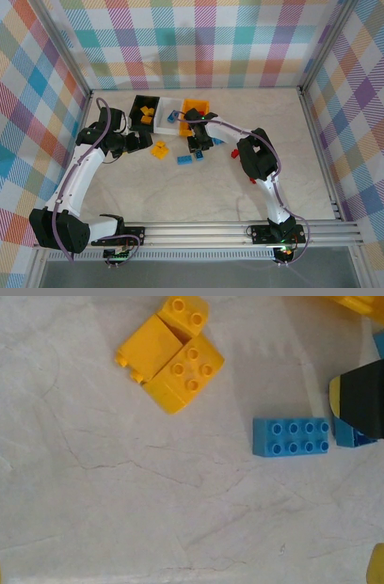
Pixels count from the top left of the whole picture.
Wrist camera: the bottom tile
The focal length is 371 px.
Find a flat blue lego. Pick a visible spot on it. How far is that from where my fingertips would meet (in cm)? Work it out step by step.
Where the fingertips would meet: at (182, 563), depth: about 9.3 cm
Flat blue lego: at (291, 435), depth: about 30.5 cm
Forward = object depth - fingertip depth = 30.5 - 9.3 = 21.2 cm
Right of the fingertips: about 9.1 cm
Down from the fingertips: about -2.5 cm
Straight-line distance = sqrt(forward^2 + right^2 + down^2) = sqrt(21.2^2 + 9.1^2 + (-2.5)^2) = 23.2 cm
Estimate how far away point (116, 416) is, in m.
0.273
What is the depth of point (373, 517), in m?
0.368
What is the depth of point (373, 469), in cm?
36.4
